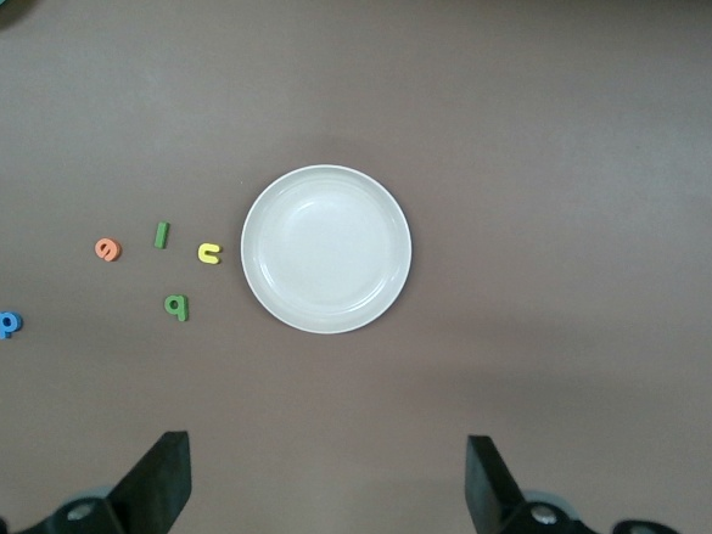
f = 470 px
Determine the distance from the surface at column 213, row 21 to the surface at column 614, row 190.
approximately 20.1 in

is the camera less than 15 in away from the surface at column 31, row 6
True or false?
false

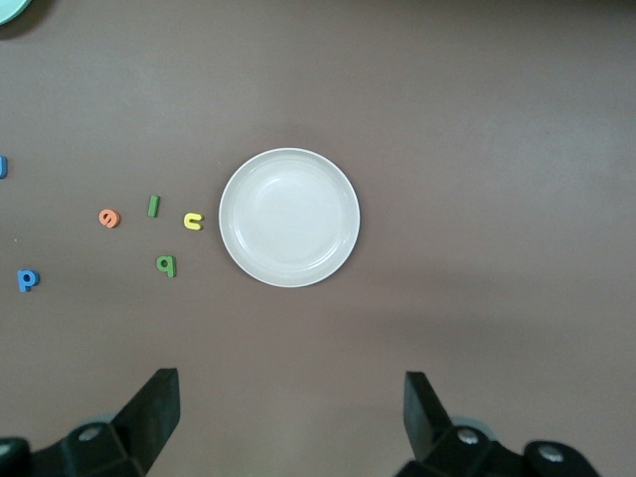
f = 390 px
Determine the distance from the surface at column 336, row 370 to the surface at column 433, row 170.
approximately 13.5 in

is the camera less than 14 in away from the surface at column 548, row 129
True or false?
false

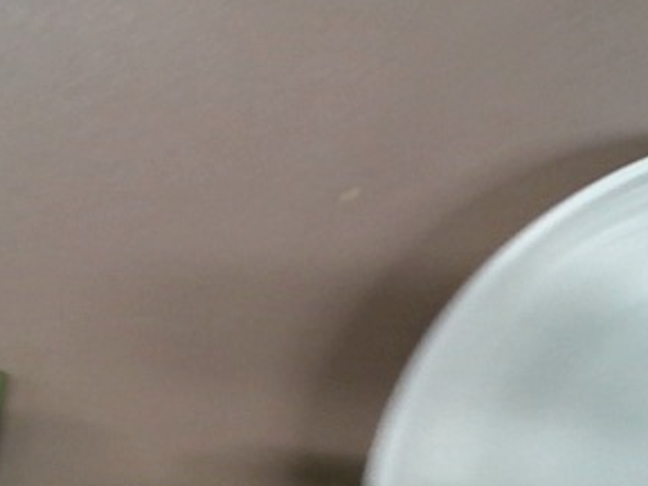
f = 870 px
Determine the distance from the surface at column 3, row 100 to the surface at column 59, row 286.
approximately 1.9 in

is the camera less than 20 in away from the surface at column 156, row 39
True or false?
true

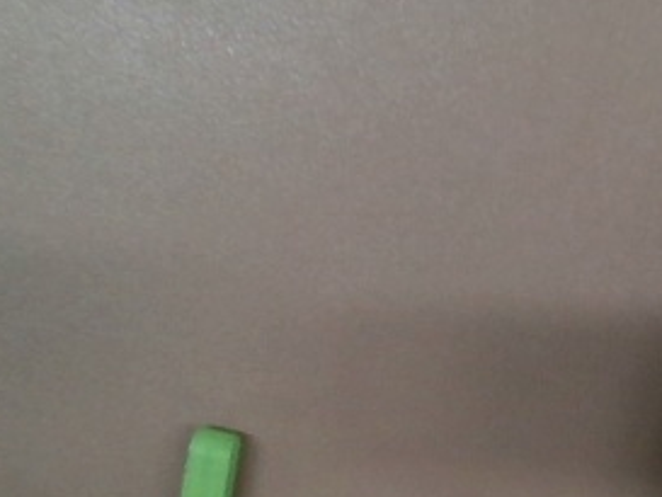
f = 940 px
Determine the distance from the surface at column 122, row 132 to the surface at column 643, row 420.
approximately 4.4 in

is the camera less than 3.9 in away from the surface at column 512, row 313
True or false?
false

